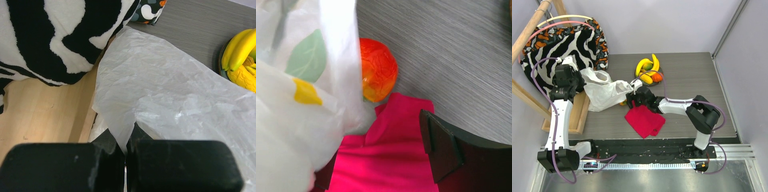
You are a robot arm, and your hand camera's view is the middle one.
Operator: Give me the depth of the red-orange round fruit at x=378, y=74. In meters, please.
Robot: Somewhere near 0.159 m.
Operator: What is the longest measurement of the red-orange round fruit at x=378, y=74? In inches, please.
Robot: close to 2.5 in
